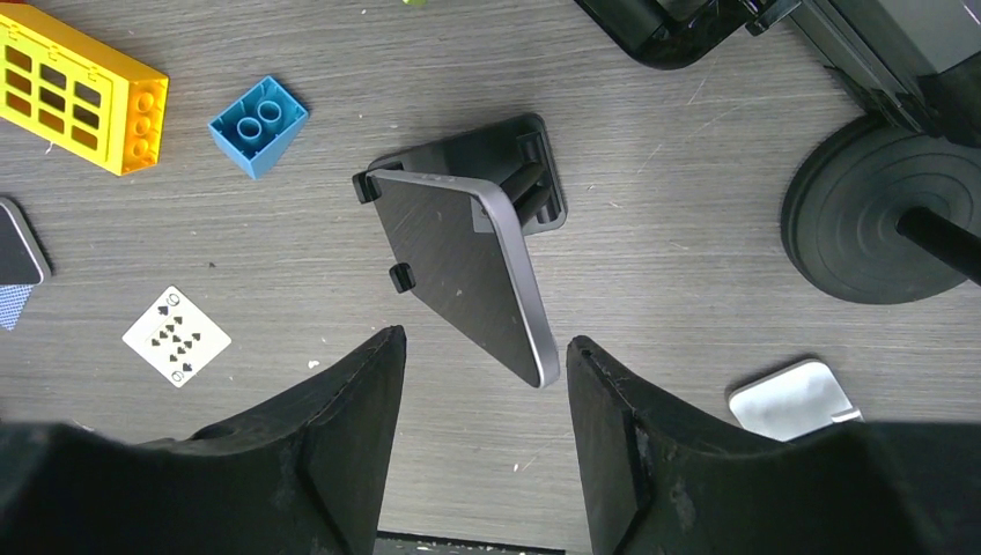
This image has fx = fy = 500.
The left/right displacement of the blue brick @ (259, 125) relative to the tool tip is 14 cm left.
Measured along the approach axis, the fingertips are short of the phone stand @ (510, 146) by 16 cm.
In the gripper's forward direction, the gap from the tips to the blue brick @ (259, 125) measures 18 cm.
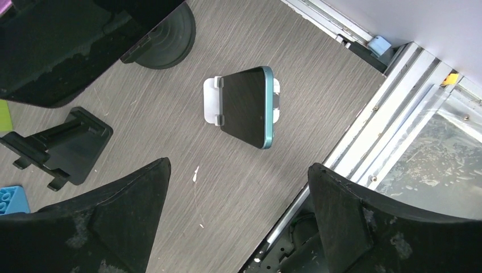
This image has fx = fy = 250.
The left/right displacement of the white stand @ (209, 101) relative to the tool tip is 5 cm left.
Measured along the approach axis, the fingertips are short of the white stand by 19 cm.
In the gripper's forward direction, the gap from the tips to the phone measures 9 cm.
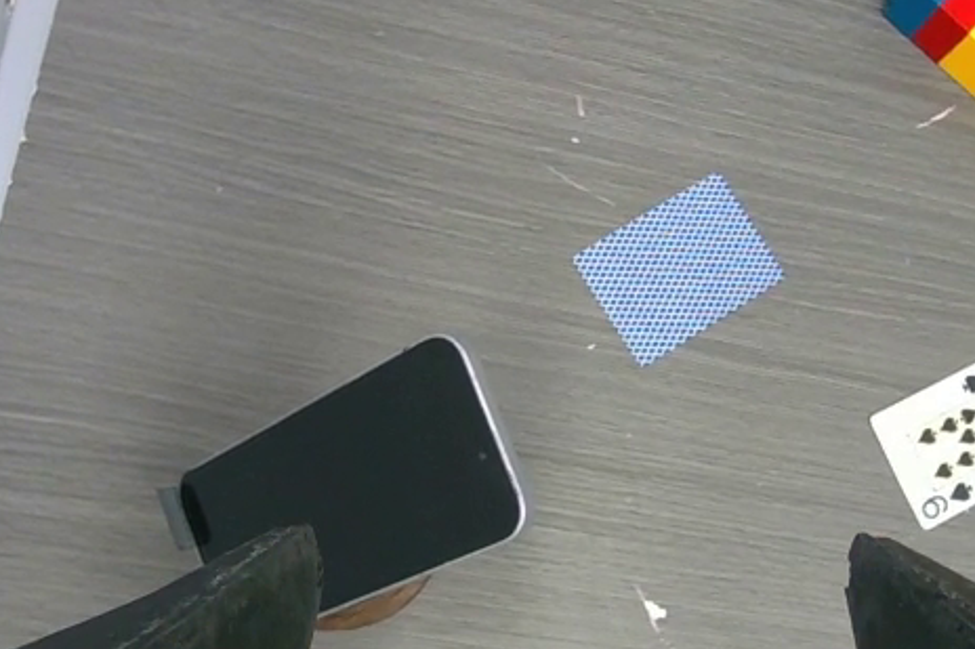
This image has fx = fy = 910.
The left/right displacement of the black phone @ (358, 471) relative to the tool tip is 8 cm left.
Measured along the approach axis, the fingertips are short of the black phone @ (358, 471) by 11 cm.
